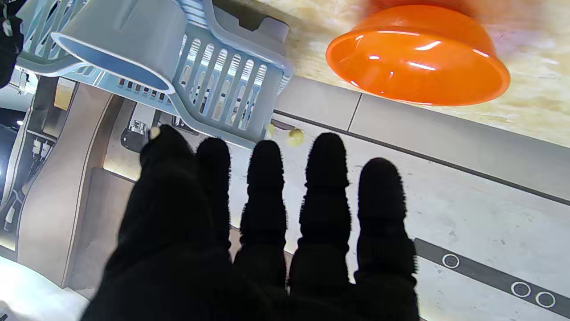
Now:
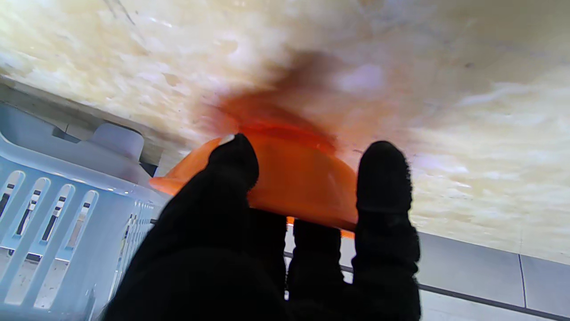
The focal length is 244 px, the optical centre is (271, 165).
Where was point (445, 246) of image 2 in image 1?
[531, 148]
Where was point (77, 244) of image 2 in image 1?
[255, 100]
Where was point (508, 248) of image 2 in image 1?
out of view
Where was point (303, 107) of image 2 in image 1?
out of view
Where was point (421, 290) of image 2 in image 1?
[491, 181]
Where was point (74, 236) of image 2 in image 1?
[255, 93]
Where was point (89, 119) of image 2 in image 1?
[255, 14]
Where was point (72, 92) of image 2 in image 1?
out of view
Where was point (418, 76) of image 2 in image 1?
out of view
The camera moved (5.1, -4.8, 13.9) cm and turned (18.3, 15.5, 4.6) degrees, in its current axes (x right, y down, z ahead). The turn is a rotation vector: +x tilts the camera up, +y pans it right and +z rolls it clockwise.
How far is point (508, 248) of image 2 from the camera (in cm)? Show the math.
Same point in image 1: out of view, so can't triangulate
Depth ~ 37.8 cm
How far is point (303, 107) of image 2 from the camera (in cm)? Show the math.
Same point in image 1: out of view, so can't triangulate
Depth ~ 14.0 cm
